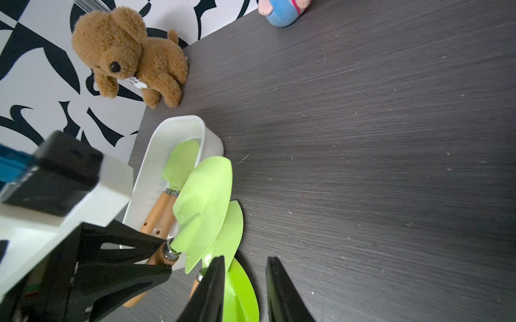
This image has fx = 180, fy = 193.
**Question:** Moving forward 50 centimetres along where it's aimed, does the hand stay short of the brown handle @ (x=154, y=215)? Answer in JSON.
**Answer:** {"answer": false}

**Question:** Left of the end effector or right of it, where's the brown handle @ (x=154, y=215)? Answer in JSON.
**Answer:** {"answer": "left"}

